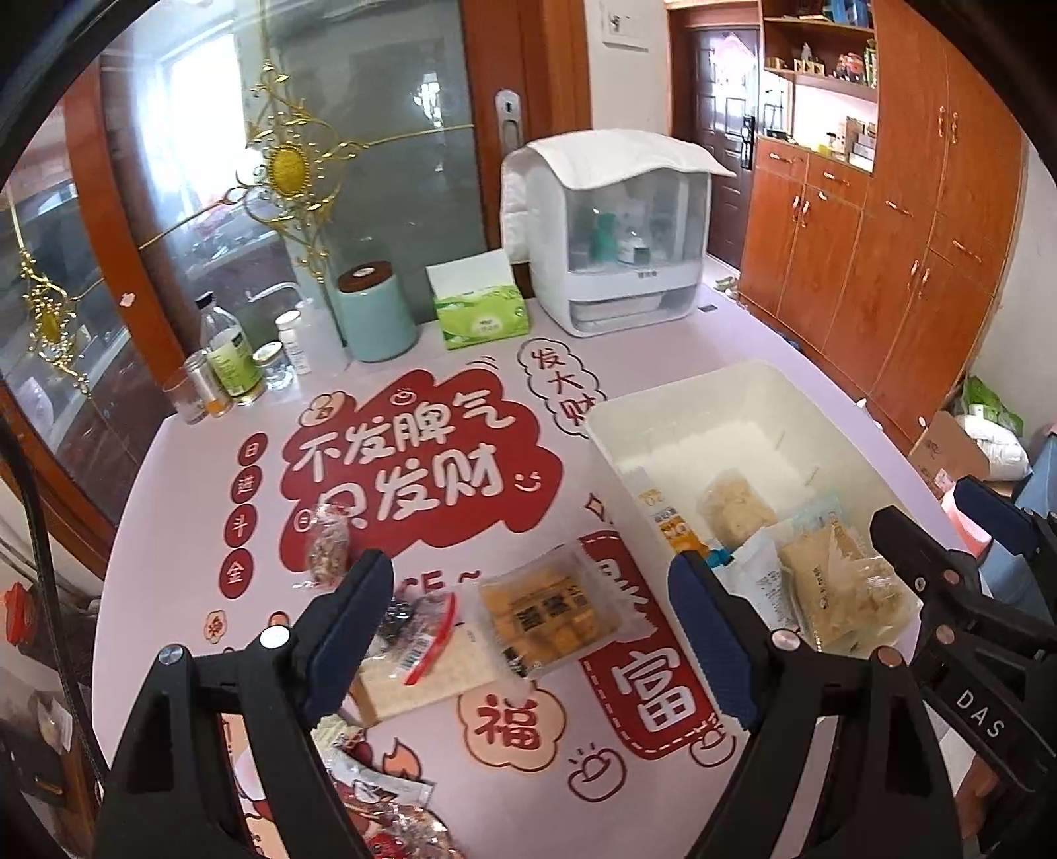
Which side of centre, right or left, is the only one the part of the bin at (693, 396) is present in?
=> Right.
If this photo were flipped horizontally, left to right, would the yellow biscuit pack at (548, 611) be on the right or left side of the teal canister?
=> Left.
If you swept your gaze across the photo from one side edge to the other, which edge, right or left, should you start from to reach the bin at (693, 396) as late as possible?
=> Left.
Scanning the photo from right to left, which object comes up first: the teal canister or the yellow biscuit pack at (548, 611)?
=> The yellow biscuit pack.
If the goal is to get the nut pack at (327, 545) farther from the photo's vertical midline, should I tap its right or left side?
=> Right.
